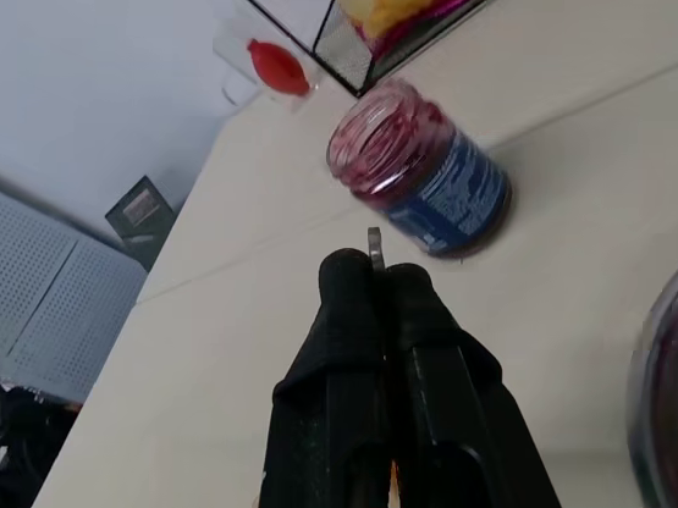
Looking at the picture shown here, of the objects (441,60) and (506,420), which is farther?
(441,60)

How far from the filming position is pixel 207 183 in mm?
758

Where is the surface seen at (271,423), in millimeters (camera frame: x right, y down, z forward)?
(-9, 22, 64)

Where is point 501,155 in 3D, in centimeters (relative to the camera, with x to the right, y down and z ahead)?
(9.0, -5.5, 26.9)

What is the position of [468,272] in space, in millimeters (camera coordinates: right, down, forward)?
(64, 9, 239)

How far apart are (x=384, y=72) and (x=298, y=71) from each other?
7.41 inches

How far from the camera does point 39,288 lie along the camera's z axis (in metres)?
1.374

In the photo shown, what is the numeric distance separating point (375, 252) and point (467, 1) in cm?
36.8

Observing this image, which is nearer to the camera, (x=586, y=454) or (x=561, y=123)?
(x=586, y=454)

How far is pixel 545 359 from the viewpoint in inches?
7.33

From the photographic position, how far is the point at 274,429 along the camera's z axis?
0.206ft

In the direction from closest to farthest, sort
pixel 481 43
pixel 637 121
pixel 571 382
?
pixel 571 382 < pixel 637 121 < pixel 481 43

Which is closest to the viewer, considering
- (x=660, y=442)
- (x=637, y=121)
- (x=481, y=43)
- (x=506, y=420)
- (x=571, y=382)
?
(x=506, y=420)

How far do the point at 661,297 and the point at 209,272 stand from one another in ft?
1.527

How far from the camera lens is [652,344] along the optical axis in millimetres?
142

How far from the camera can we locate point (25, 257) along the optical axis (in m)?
1.368

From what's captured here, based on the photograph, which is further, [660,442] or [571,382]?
[571,382]

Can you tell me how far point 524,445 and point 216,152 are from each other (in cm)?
83.3

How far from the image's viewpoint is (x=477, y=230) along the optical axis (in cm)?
23.9

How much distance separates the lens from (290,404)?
65 mm

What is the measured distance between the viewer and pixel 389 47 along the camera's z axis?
0.462m

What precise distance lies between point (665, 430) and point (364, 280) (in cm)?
10.5

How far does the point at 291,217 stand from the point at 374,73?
16.3 cm
